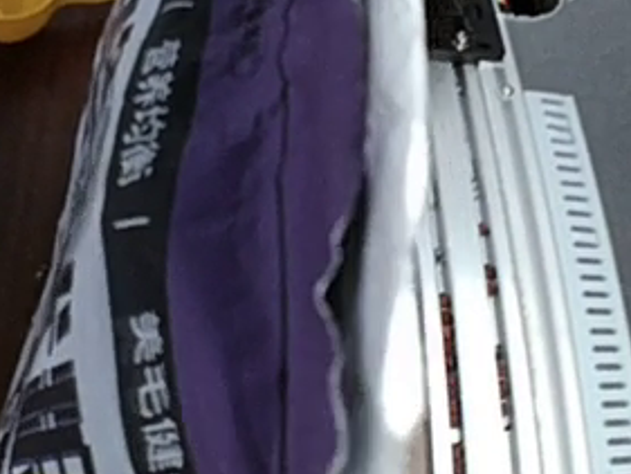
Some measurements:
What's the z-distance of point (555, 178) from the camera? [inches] approximately 18.5 inches
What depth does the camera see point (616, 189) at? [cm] approximately 47.5 centimetres
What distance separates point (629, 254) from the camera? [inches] approximately 17.7 inches
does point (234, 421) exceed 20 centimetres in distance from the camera no
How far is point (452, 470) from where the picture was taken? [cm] approximately 37.0 centimetres
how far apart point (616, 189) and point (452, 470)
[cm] approximately 22.2 centimetres
